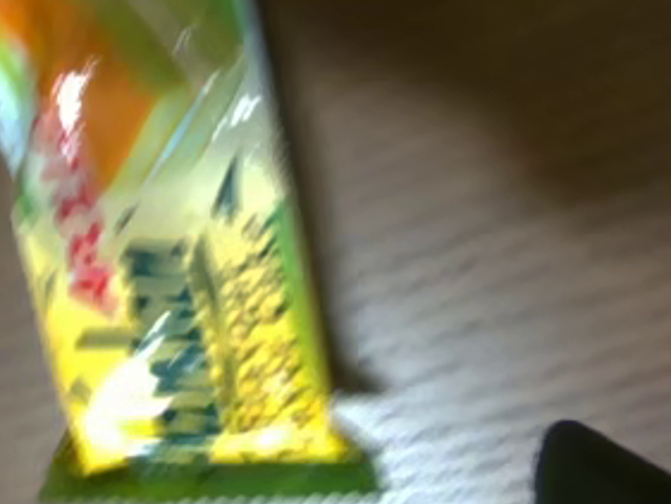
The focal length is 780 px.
Q1. i need the depth for the spot at x=330, y=15
A1. 12.1 centimetres.

Q2. Tell me which of the spot at x=569, y=352 and the spot at x=182, y=48 sits nearer to the lens.
A2. The spot at x=182, y=48.

Q3. What's the length of the vector from the spot at x=507, y=108 to the spot at x=550, y=13?
A3. 1.5 centimetres.

Q4. For this image, determine the depth of the spot at x=94, y=256.
A4. 11.6 centimetres.

Q5. Depth estimate for the spot at x=354, y=51, please.
A5. 12.3 centimetres.

